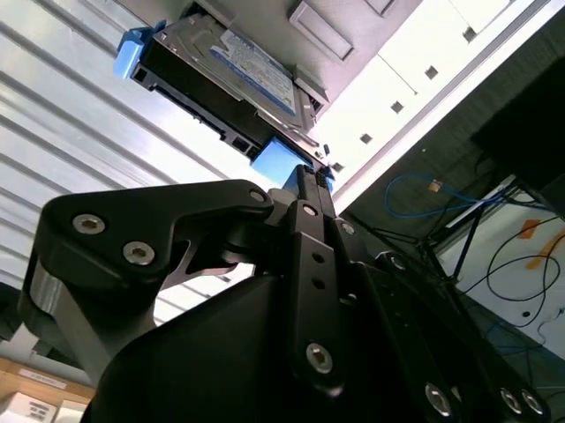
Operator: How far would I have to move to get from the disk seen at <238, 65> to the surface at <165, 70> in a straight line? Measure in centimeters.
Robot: Roughly 5.5 centimeters.
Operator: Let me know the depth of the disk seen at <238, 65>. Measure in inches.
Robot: 7.7 inches from the camera.
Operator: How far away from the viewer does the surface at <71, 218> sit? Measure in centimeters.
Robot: About 7.2 centimeters from the camera.
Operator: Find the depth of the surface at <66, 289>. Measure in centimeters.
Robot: It's roughly 7.2 centimeters from the lens.
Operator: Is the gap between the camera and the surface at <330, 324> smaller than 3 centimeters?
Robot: No
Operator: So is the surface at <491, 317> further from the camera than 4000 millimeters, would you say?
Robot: No
